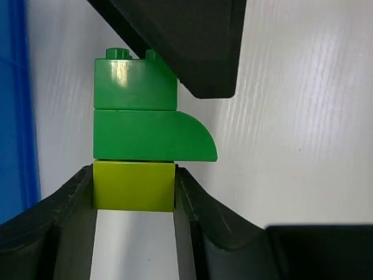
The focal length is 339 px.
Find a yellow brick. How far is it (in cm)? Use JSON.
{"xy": [133, 188], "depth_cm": 12.8}
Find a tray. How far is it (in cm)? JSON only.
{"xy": [1, 97], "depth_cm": 23.8}
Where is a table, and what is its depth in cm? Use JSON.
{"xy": [319, 115], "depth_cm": 26.5}
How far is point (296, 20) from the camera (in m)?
0.27
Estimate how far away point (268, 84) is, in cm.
26.9
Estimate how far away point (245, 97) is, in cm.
27.0
